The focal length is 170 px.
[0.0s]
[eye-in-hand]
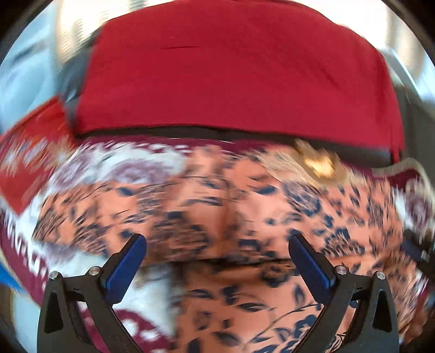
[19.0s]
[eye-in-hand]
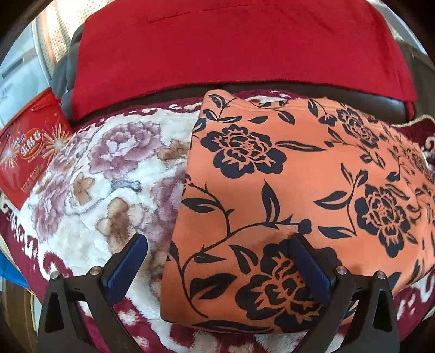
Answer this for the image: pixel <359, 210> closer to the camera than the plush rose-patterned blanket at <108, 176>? yes
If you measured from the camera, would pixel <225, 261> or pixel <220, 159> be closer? pixel <225, 261>
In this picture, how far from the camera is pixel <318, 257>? 7.5 cm
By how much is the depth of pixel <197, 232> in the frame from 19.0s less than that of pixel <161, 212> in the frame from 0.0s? 11.7 cm
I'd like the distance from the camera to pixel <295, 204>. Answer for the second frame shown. 12.4 cm
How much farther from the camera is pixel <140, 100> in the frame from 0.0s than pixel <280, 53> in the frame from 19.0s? 11.9 cm
